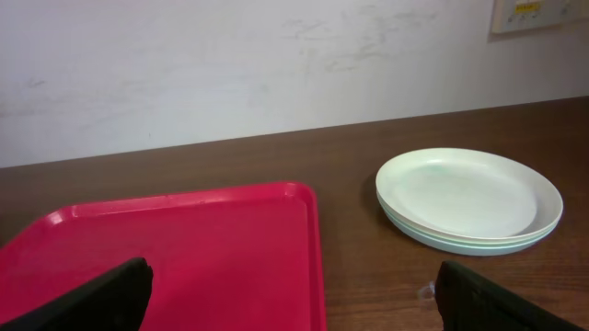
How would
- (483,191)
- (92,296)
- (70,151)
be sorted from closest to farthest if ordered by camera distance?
(92,296) → (483,191) → (70,151)

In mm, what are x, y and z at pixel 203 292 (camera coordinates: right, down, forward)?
(-87, 128, 295)

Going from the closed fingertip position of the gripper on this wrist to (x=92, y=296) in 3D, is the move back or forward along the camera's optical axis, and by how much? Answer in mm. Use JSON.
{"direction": "back", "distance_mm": 26}

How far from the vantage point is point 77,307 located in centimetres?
6.5

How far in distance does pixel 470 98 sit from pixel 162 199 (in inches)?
23.49

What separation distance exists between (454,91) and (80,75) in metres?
0.739

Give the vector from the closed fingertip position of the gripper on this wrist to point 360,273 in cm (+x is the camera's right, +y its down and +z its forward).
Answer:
(6.7, 7.2, 19.7)

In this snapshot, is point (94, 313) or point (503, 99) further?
point (503, 99)

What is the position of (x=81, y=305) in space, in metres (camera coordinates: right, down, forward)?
(-0.047, 0.031, 0.065)

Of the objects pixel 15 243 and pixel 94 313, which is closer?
pixel 94 313

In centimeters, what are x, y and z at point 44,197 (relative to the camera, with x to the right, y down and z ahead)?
(-44.2, 5.9, 52.8)

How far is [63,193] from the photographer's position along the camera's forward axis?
0.532 meters

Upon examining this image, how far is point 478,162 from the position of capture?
1.292 ft

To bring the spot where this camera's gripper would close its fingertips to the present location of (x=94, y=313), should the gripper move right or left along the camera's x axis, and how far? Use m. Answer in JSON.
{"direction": "left", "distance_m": 0.046}

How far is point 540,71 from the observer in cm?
56.2

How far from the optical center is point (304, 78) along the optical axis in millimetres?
578

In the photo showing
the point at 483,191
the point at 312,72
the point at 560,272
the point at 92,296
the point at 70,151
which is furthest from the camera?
the point at 70,151

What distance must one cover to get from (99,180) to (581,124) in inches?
33.08

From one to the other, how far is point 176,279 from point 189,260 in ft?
0.086

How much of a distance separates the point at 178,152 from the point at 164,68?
16.7 centimetres

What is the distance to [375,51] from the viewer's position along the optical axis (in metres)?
0.552

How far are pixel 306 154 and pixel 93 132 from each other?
47.4cm

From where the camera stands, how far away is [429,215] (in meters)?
0.340

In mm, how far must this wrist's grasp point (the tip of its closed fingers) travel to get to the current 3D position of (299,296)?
201

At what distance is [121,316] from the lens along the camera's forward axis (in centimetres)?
8.1

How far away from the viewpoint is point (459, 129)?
1.743ft

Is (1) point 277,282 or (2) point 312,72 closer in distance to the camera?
(1) point 277,282
